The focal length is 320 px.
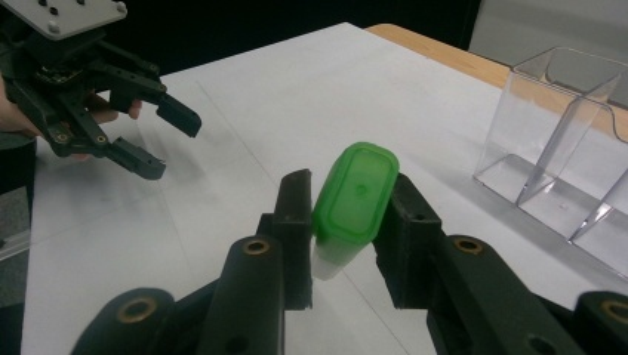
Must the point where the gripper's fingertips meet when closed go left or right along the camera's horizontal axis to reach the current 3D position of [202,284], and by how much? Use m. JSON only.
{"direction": "left", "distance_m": 0.087}

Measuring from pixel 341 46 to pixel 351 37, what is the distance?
0.126ft

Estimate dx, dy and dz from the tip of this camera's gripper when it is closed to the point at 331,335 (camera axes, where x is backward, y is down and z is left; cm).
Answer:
(-8.2, 9.0, -0.2)

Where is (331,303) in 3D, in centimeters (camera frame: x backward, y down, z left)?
(-20.8, 8.2, -1.1)

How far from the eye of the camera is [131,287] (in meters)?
0.227

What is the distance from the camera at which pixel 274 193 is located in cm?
28.7

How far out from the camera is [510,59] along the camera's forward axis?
164.7 cm

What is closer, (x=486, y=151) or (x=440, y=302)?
(x=440, y=302)

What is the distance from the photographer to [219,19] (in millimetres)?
849

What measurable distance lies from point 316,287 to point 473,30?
1.956m

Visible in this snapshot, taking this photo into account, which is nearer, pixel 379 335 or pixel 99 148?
pixel 379 335

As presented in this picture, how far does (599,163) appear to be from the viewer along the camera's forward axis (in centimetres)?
18.7

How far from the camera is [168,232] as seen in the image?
0.262 m

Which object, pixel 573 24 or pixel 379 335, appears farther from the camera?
pixel 573 24

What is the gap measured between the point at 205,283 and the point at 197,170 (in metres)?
0.126

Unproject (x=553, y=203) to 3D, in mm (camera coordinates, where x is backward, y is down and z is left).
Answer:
(-229, 19, -172)

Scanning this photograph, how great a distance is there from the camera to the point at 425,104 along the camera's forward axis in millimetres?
371

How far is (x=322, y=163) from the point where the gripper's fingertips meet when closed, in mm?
200

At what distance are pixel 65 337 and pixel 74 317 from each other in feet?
0.044

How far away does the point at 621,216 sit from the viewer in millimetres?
193

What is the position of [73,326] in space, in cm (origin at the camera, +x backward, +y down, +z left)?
(-21.0, 9.8, 15.8)

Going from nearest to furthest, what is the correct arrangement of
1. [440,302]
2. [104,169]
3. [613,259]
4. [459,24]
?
[440,302] < [613,259] < [104,169] < [459,24]

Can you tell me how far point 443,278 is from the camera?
2.71 inches

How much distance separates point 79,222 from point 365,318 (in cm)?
25.1

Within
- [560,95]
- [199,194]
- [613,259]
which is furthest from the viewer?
[199,194]

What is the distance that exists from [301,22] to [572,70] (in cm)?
92.0

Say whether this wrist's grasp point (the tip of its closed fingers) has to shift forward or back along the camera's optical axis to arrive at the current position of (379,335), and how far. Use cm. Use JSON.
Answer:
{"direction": "forward", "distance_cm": 8.0}
